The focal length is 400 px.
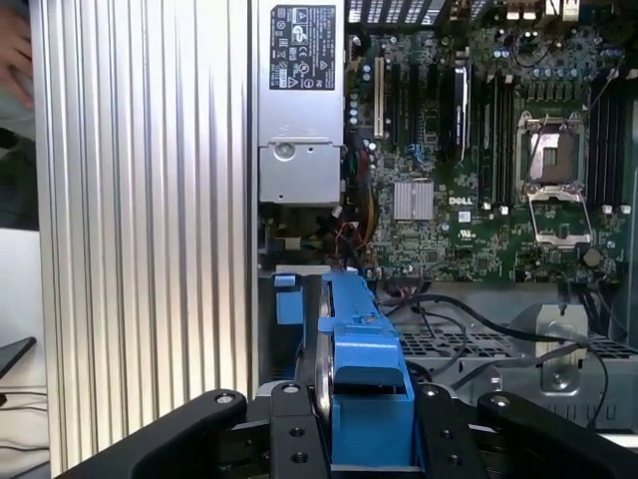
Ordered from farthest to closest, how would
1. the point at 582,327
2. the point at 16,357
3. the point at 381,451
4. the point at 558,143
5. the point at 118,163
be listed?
the point at 16,357 > the point at 118,163 > the point at 558,143 > the point at 582,327 > the point at 381,451

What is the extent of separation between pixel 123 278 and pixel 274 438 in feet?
1.567

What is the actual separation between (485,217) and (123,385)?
0.494 m

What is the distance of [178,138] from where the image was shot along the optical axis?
47.9 cm

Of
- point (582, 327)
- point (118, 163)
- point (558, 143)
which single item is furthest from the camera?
point (118, 163)

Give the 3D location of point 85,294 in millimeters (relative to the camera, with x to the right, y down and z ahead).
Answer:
(-300, 64, 504)

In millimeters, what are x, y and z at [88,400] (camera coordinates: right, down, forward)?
(-295, 199, 501)

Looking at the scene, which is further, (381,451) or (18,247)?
(18,247)

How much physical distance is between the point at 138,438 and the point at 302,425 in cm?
3.6

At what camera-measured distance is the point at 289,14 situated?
0.991 feet

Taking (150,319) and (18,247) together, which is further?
(18,247)

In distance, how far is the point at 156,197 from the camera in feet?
1.591

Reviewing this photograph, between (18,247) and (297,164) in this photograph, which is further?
(18,247)

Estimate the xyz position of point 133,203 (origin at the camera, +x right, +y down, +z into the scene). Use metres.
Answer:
(-0.232, -0.053, 0.493)

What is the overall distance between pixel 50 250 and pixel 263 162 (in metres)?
0.371

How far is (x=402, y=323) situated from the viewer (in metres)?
0.474

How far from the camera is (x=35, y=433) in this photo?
1.966ft

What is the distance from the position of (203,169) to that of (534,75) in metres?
0.395

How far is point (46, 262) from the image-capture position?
0.511 metres

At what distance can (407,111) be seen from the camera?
1.473 ft

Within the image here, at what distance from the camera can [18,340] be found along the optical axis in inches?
22.76

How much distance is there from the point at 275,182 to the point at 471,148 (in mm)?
255

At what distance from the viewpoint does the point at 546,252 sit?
45.5 centimetres
